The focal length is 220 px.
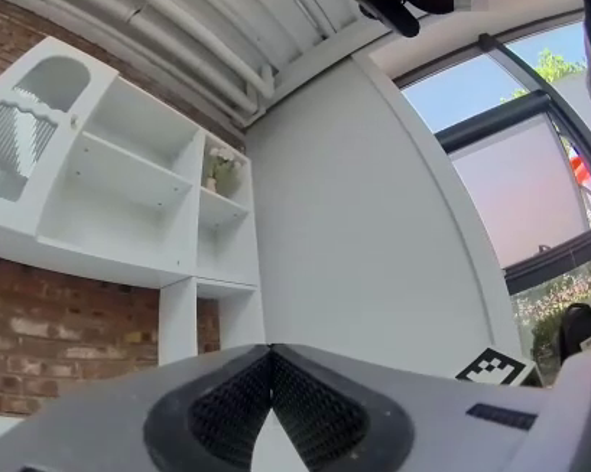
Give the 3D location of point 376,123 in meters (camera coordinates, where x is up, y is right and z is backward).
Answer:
(0.645, 0.477, -1.152)

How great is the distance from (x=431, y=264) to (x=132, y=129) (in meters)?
1.411

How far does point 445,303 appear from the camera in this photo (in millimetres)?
769

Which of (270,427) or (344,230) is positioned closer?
(270,427)

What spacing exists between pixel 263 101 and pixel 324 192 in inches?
37.58

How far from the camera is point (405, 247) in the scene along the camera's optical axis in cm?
91.4

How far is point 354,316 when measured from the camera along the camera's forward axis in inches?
37.08

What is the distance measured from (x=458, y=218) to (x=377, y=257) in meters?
0.384

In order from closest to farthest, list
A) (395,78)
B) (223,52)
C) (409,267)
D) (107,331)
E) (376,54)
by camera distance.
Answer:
(107,331), (409,267), (223,52), (376,54), (395,78)

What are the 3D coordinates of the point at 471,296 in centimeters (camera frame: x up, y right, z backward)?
(-23.5, 68.6, -72.4)

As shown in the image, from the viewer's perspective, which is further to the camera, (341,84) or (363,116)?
(341,84)

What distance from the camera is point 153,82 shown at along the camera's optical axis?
109.7 cm

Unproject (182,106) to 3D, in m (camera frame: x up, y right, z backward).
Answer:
(0.930, -0.782, -1.280)

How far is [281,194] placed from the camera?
4.560ft

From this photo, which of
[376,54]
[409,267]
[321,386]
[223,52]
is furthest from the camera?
[376,54]

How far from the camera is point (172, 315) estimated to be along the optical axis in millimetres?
613

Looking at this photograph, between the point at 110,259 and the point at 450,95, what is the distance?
214.2 cm

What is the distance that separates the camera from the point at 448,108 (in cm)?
129.3

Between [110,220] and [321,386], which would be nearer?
[321,386]

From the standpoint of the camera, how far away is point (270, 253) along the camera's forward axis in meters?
1.297

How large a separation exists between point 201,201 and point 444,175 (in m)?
1.063

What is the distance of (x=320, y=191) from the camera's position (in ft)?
4.049

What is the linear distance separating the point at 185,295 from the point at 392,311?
2.617 ft
